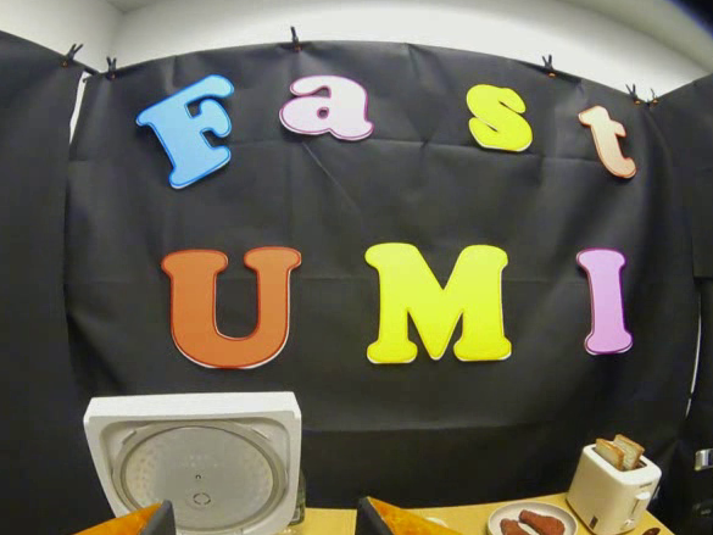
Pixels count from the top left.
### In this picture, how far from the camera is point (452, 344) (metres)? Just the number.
0.812

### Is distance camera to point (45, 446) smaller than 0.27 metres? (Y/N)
N

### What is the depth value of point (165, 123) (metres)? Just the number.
0.854

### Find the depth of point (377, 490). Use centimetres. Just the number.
73.4

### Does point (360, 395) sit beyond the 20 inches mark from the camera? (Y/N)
Y

